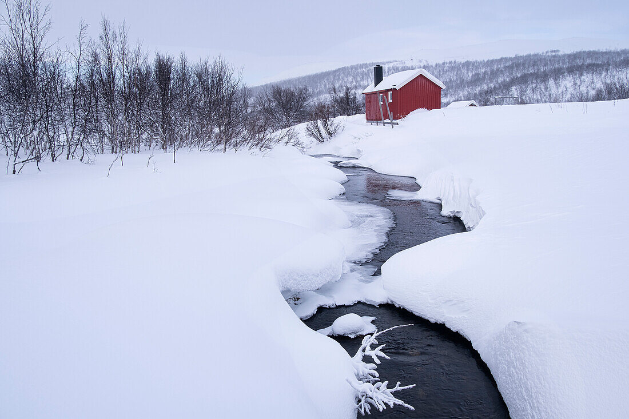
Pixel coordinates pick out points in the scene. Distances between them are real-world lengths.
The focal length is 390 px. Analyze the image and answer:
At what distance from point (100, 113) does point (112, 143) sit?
1111 millimetres

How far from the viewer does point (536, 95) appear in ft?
230

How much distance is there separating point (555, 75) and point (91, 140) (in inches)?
3511

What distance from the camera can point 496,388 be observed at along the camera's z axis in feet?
14.1

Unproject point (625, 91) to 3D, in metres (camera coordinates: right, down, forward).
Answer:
(38.21, -14.46, 47.38)

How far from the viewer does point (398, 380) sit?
14.9ft

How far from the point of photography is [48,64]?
10930 mm

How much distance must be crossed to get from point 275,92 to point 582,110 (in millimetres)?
36184

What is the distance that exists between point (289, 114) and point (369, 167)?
85.4 feet

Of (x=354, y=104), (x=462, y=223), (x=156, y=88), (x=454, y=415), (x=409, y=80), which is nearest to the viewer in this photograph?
(x=454, y=415)

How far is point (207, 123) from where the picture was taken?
17578 millimetres

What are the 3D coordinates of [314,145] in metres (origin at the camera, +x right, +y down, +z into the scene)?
(-0.02, -5.40, 32.53)

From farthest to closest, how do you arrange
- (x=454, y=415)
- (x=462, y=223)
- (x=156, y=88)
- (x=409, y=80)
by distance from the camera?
1. (x=409, y=80)
2. (x=156, y=88)
3. (x=462, y=223)
4. (x=454, y=415)

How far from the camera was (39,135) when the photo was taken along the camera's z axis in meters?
10.7

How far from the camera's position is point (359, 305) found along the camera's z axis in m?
6.40

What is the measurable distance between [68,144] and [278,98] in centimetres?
3643

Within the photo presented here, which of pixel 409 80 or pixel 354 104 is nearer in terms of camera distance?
pixel 409 80

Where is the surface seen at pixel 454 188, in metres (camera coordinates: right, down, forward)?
(4.19, -0.61, 11.53)

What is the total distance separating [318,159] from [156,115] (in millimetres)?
9481

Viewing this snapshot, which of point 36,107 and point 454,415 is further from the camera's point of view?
point 36,107

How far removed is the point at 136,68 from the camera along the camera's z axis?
590 inches

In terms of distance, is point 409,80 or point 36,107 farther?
point 409,80

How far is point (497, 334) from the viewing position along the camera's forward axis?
14.9ft
